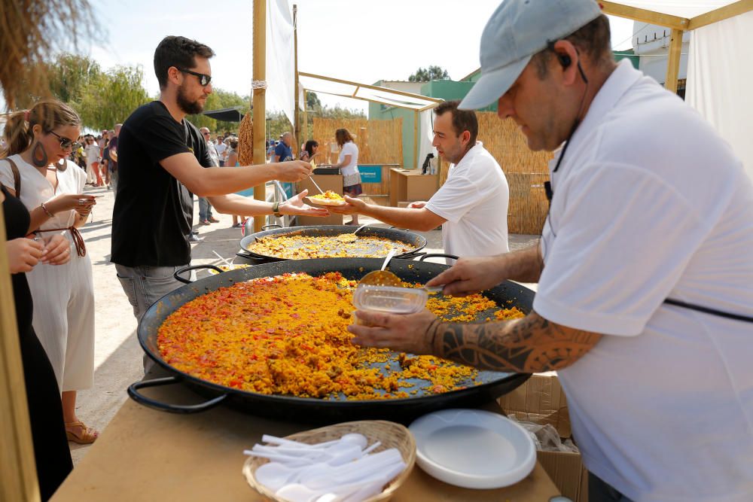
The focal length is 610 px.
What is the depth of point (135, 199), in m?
2.101
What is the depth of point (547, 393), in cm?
174.9
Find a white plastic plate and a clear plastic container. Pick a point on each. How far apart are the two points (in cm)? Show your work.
White plastic plate: at (473, 448), depth ≈ 112.1 cm
Clear plastic container: at (389, 299), depth ≈ 133.4 cm
Offset across the image ≈ 29.9 cm
Depth offset = 133.4 - 112.1 = 21.3 cm
Straight-line distance = √(offset across the image² + depth offset²) = √(29.9² + 21.3²) = 36.7 cm
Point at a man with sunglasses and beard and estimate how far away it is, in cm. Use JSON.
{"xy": [177, 178], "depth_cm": 207.9}
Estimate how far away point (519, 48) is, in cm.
105.9
